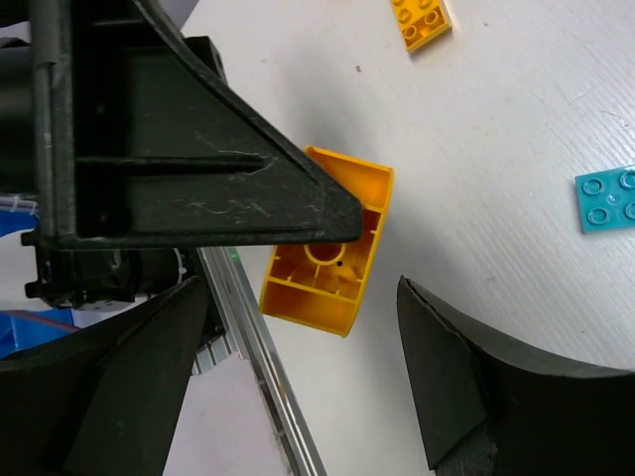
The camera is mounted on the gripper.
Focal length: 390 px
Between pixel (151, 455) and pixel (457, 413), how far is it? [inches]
3.1 inches
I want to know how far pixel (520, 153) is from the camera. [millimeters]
246 millimeters
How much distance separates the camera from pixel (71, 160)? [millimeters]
100 millimeters
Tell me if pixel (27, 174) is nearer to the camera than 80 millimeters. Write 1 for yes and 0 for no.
0
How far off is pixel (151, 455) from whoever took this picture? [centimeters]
10.1 centimeters
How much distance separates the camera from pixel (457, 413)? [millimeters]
87 millimeters
